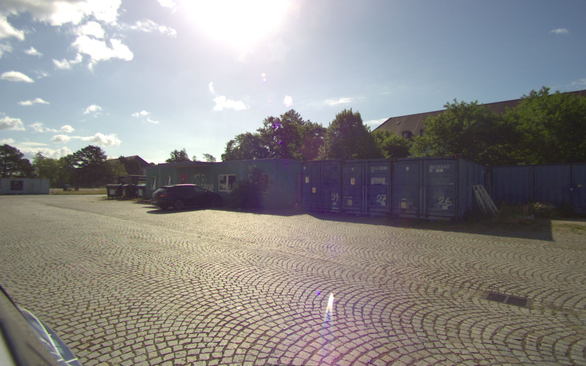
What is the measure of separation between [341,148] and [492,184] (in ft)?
84.2

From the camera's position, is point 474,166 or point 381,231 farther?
point 474,166

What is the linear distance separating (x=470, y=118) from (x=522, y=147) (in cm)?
767

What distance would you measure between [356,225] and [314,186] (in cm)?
491

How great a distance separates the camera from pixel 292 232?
995 cm

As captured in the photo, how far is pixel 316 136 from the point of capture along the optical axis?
78.9 meters

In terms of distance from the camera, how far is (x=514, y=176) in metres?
16.2

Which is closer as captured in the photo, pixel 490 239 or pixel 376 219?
pixel 490 239

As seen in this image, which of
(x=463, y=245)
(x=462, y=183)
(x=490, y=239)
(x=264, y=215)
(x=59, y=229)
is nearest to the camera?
(x=463, y=245)

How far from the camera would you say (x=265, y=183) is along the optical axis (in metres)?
19.8

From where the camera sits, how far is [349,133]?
42.5 metres

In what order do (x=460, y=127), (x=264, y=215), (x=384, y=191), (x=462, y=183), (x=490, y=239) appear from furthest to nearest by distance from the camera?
1. (x=460, y=127)
2. (x=264, y=215)
3. (x=384, y=191)
4. (x=462, y=183)
5. (x=490, y=239)

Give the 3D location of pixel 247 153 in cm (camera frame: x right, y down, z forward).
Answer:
(-634, -422, 4674)

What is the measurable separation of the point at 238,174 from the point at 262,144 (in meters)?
30.1

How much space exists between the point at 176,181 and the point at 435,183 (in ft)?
64.3

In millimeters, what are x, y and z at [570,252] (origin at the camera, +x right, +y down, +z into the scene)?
(6453, 1574, 6965)

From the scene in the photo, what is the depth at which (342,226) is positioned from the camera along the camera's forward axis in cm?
1136

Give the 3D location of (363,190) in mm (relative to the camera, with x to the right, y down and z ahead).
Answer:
(3465, 363, 14075)

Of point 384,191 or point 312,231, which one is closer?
point 312,231

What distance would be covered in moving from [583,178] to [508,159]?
42.0 feet

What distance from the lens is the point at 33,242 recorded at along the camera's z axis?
766 cm

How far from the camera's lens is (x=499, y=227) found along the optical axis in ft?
36.9

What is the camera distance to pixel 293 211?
57.5 ft
